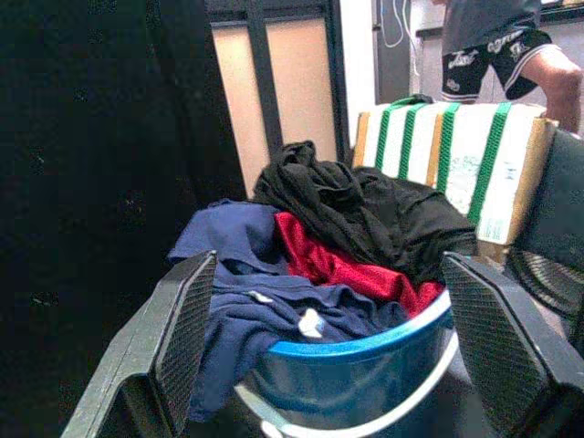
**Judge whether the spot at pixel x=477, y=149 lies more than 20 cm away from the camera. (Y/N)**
Y

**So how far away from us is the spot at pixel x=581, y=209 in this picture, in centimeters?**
approximately 46 cm

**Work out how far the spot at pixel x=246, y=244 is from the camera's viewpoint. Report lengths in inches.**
approximately 16 in

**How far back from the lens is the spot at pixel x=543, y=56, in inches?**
approximately 42 in

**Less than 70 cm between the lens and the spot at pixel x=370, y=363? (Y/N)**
Y

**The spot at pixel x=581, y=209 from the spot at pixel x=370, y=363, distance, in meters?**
approximately 0.36 m

